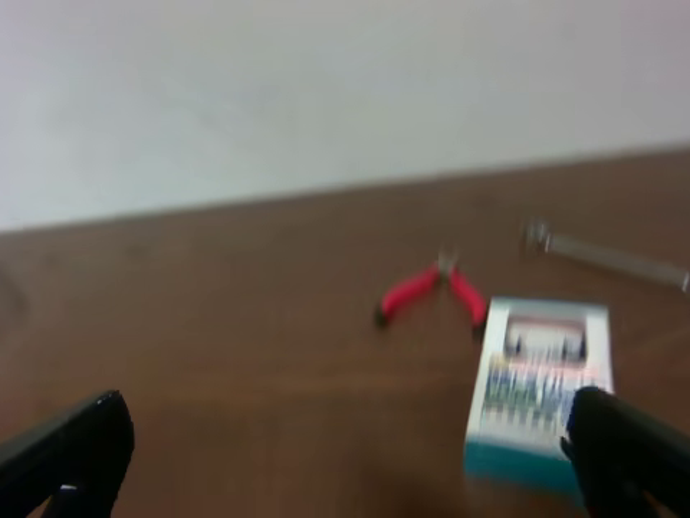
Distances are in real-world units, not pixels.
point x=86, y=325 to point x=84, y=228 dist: 26.4 cm
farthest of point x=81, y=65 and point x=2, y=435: point x=81, y=65
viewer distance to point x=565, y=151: 56.8 cm
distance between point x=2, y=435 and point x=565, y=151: 62.7 cm
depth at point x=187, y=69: 54.3 cm
